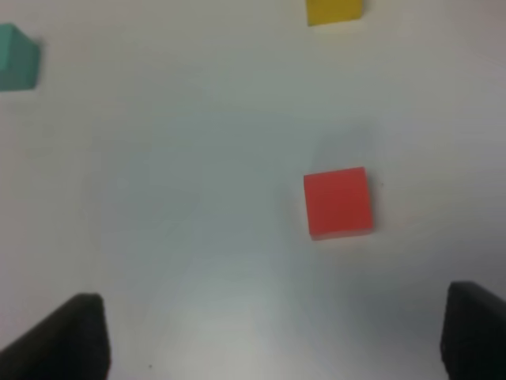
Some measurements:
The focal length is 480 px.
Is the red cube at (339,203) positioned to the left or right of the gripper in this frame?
Right, I think.
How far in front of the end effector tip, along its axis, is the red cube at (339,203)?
The red cube at (339,203): 18.0 centimetres.
